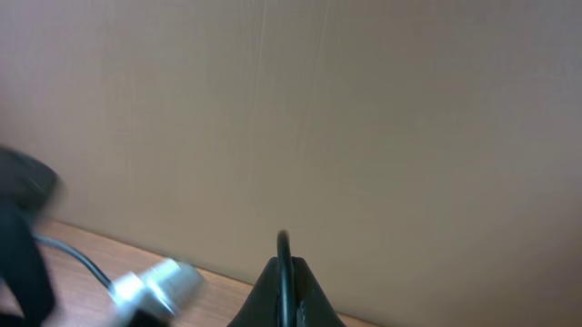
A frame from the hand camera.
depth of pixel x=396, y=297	0.622 m
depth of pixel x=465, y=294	0.573 m
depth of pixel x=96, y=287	0.662 m
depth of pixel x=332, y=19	0.422 m
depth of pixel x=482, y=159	0.452 m
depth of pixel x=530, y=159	0.433 m
